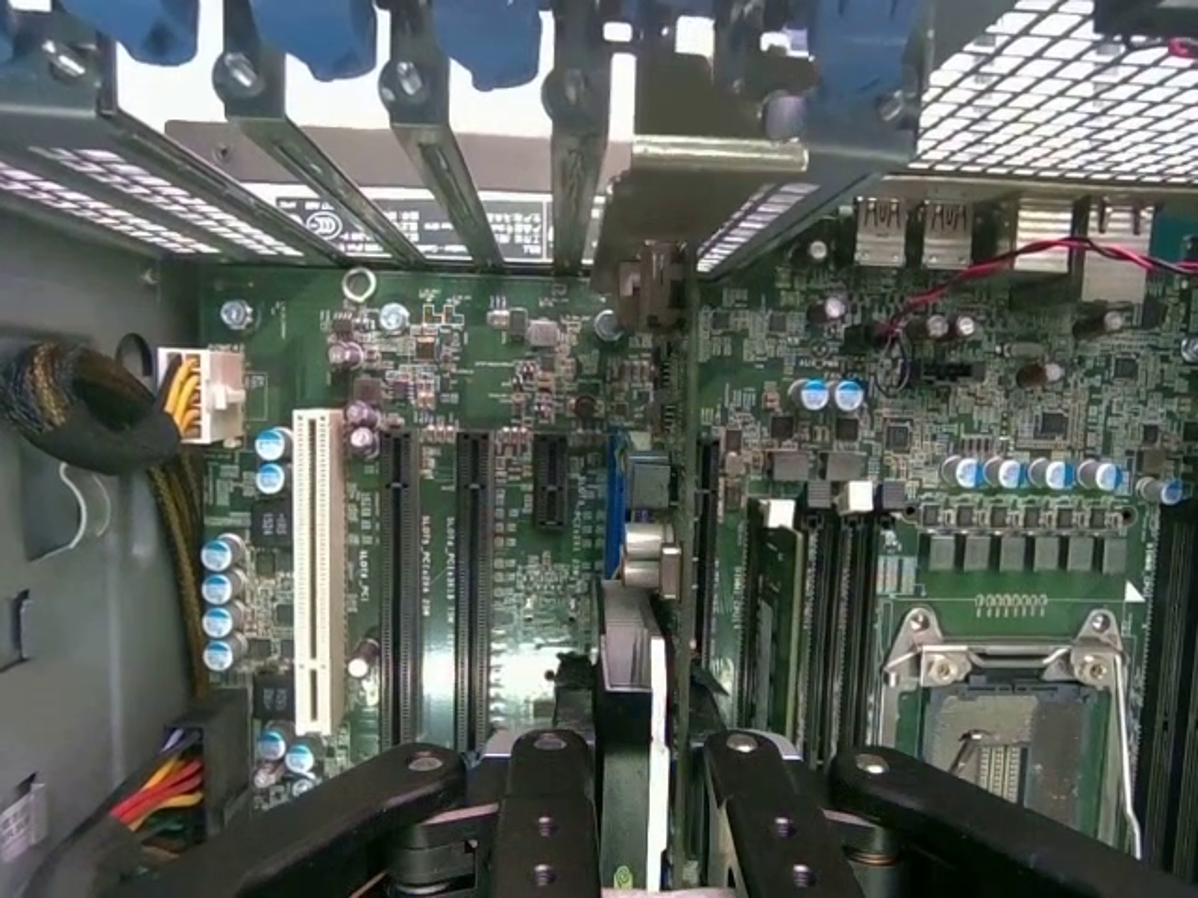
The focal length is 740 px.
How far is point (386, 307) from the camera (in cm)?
19.8
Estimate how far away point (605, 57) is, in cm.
9.0
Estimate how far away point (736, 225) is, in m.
0.137
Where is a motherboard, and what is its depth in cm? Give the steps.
Pixel: (905, 515)
Endpoints: (207, 516), (1153, 559)
Apparent span = √((1153 − 207)² + (559 − 516)²) = 947 px
Real span ≈ 27.3 cm
Depth = focal length × real span ÷ apparent span = 740 × 27.3 ÷ 947 = 21.3 cm
